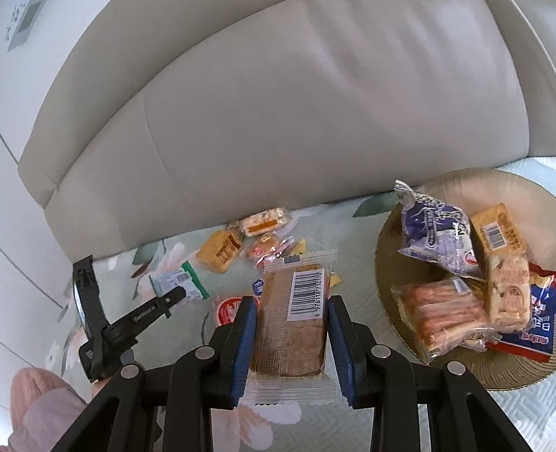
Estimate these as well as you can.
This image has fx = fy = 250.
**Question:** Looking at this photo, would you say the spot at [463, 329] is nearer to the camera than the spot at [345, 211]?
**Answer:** Yes.

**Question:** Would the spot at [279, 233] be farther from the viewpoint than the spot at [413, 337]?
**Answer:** Yes.

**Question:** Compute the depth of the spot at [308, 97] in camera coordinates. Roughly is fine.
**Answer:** About 0.32 meters from the camera.

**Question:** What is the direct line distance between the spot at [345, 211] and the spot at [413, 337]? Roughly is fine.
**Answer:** It's about 0.25 meters.

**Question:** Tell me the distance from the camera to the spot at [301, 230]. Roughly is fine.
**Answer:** Roughly 0.40 meters.

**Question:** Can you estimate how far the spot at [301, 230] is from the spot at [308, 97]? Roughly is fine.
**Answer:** Estimated: 0.20 meters.

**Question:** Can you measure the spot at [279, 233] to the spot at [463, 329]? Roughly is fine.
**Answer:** roughly 0.30 meters

